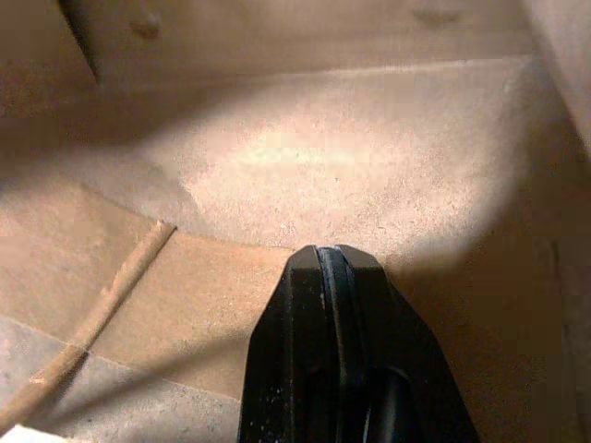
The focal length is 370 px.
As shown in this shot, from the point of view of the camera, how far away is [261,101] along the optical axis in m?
0.145

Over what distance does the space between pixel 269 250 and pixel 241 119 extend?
0.059m

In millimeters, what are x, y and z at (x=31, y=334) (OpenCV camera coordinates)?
(-73, 32, 100)

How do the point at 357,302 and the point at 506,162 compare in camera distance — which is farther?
the point at 506,162

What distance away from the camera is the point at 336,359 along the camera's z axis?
0.061 metres

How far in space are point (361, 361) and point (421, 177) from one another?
6.9 cm

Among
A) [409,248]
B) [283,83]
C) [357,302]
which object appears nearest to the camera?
[357,302]

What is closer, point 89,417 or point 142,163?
point 89,417

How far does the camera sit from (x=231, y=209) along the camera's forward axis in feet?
0.409

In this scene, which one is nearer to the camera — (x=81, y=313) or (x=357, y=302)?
(x=357, y=302)

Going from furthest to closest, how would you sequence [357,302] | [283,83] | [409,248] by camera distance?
[283,83]
[409,248]
[357,302]

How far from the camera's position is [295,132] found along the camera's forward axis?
0.134 m

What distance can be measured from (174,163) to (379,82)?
82mm

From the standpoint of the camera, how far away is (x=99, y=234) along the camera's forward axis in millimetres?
122

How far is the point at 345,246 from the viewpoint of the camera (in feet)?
0.289

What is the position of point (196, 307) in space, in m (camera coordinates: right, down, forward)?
(-0.027, 0.025, 0.103)

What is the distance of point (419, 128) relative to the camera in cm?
11.9

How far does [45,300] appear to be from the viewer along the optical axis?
10.6 cm

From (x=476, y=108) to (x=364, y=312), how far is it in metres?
0.085

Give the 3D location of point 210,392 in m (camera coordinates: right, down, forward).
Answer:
(-0.020, 0.043, 0.090)

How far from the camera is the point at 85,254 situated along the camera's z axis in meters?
0.117

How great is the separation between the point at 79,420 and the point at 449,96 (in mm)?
144
